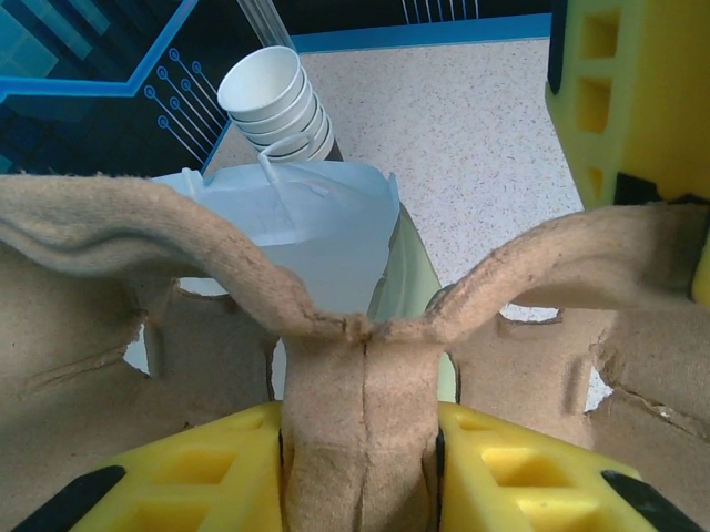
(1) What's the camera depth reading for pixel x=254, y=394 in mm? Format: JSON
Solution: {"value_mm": 100}
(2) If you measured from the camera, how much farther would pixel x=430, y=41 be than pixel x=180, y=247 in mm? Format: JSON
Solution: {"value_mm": 589}
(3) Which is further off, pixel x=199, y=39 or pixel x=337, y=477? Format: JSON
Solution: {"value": "pixel x=199, y=39"}
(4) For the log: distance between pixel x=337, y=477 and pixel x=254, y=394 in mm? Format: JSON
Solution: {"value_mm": 40}
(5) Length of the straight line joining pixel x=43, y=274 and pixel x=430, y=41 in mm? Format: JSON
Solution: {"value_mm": 687}
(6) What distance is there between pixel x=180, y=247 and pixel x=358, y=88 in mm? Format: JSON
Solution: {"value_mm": 641}
